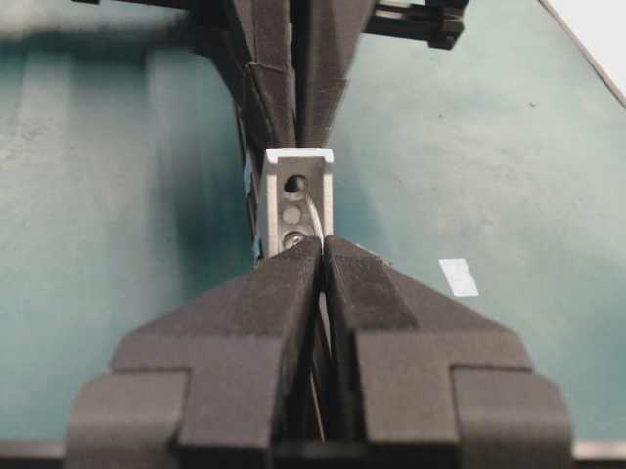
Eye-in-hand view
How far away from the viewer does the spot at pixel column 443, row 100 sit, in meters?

0.313 meters

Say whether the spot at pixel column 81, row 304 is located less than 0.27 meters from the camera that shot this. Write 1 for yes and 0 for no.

1

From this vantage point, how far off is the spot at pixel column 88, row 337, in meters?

0.114 meters

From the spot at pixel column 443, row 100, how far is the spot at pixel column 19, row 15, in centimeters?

21.8 centimeters

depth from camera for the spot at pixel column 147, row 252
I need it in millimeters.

224 millimeters

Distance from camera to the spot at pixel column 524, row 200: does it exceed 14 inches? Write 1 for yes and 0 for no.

0

